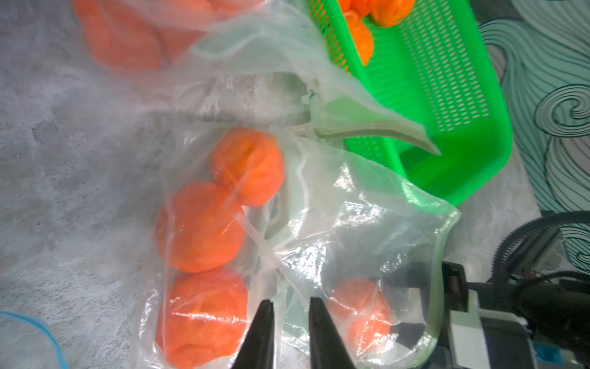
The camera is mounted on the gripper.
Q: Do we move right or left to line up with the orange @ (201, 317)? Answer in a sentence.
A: Horizontally, the orange @ (201, 317) is offset from the gripper to the left.
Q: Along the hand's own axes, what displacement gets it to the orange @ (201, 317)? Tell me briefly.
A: Go 6.4 cm left, 5.4 cm down and 3.0 cm forward.
